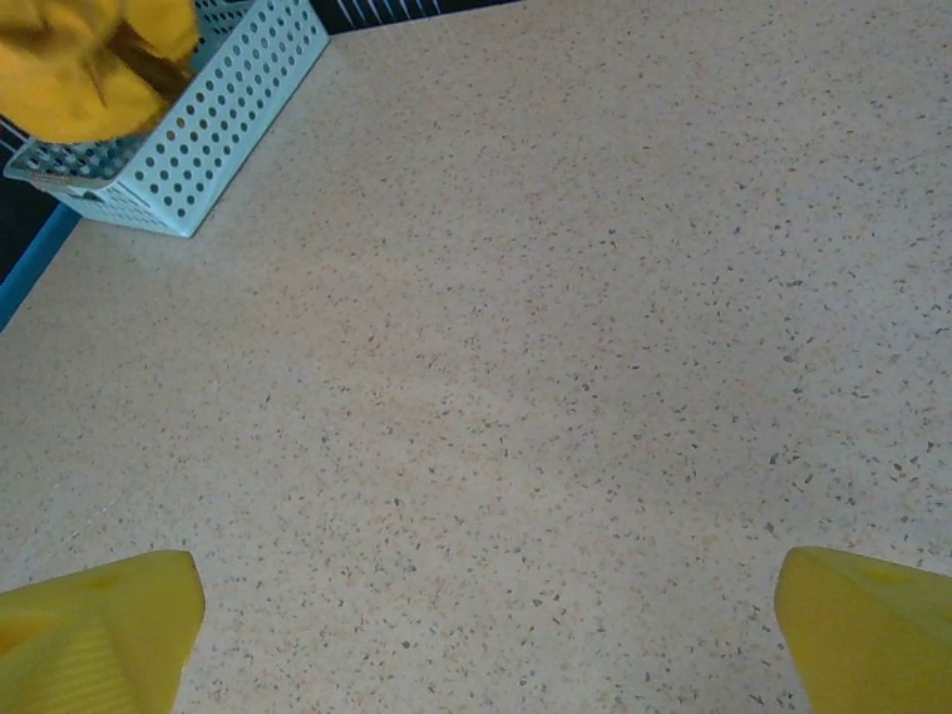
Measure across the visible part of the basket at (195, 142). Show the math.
Real size ≈ 31.6 cm
Edge pixels: (59, 200), (328, 35)
Apparent size = √((328 - 59)² + (200 - 35)²) = 316 px
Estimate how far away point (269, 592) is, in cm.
33.1
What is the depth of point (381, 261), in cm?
42.5
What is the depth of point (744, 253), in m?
0.319
